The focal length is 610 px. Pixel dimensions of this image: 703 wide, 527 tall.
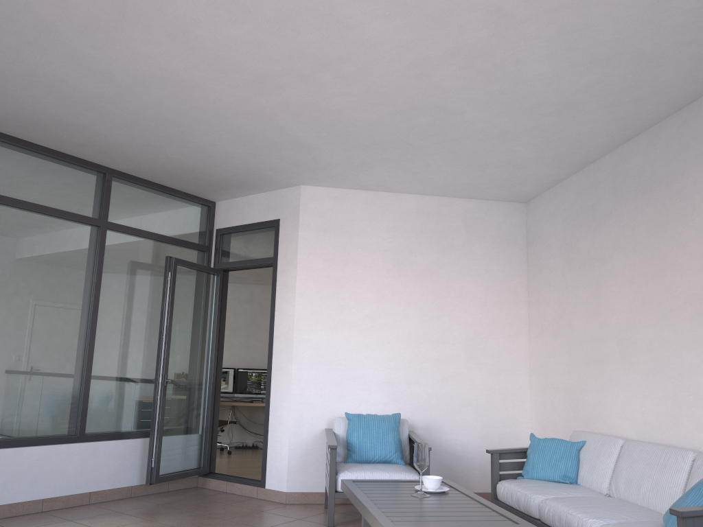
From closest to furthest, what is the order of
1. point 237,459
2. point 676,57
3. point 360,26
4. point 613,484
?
point 360,26 → point 676,57 → point 613,484 → point 237,459

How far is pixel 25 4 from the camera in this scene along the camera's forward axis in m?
3.05

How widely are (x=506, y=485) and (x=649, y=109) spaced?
277 cm

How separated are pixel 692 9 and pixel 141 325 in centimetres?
487

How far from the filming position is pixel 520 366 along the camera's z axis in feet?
19.3

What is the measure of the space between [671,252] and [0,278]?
485 cm

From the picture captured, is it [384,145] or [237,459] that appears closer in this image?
[384,145]

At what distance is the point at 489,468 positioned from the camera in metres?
5.66

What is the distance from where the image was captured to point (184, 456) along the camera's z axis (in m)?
5.68

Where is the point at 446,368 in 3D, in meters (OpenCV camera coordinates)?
(0.90, 1.00, 5.76)

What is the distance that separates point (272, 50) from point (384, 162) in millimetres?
1898

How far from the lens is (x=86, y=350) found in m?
5.20

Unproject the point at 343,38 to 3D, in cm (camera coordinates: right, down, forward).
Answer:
(-4, -121, 327)

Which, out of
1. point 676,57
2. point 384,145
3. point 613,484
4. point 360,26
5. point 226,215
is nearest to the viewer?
point 360,26

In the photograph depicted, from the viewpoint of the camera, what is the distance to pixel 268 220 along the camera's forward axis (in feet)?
19.7

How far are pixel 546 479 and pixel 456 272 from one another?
2173 mm

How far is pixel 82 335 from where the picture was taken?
5187 mm

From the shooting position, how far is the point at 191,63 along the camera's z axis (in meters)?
3.59

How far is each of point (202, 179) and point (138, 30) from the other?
255 cm

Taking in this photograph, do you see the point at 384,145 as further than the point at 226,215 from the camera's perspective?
No

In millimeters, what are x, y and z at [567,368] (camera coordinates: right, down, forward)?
(1843, 894, 5197)

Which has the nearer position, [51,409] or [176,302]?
[51,409]

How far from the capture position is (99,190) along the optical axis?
5.43 meters
